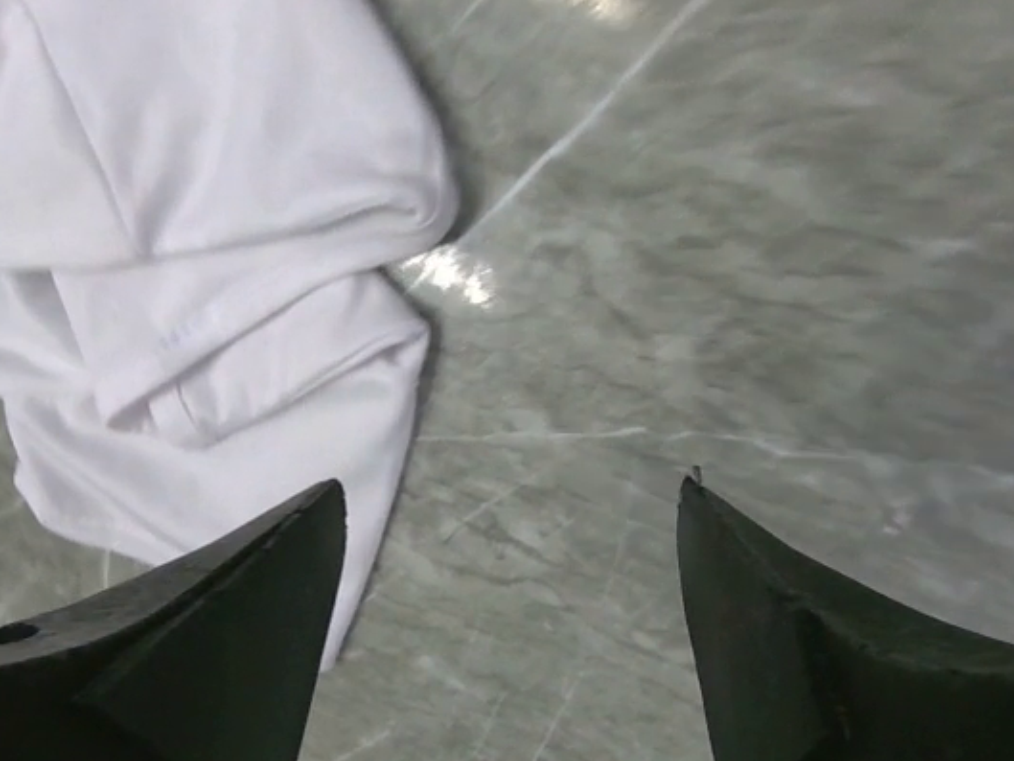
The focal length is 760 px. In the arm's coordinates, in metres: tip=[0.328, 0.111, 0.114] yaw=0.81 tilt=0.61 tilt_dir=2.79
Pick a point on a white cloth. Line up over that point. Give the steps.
White cloth: at (177, 150)
Going straight down, the gripper lands at: (605, 367)
Error right in the image: about -0.145 m
Error up in the image: about 0.067 m
Image right, in the arm's axes = (cos(yaw), sin(yaw)) = (cos(0.81), sin(0.81)) = (0.689, 0.724)
Image up, in the arm's axes = (-sin(yaw), cos(yaw)) = (-0.724, 0.689)
Move = error right * image right + error up * image up = -0.145 * (0.689, 0.724) + 0.067 * (-0.724, 0.689) = (-0.148, -0.059) m
Goal = tip + move = (0.328, 0.111) + (-0.148, -0.059) = (0.180, 0.052) m
Distance to move = sqrt((-0.148)^2 + (-0.059)^2) = 0.159 m
Lined up to begin with (within 0.02 m)? 0.159 >= 0.02, so no
